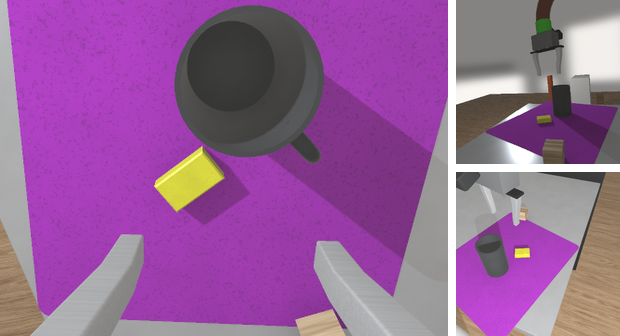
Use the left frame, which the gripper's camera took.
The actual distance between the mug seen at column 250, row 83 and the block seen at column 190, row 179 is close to 89mm.
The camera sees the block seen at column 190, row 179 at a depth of 303mm.
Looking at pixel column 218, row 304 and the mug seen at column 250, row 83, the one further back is pixel column 218, row 304.
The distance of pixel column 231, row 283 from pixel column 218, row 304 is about 27mm.
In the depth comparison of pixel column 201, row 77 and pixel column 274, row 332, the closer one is pixel column 201, row 77.
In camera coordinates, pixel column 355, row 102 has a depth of 308mm.
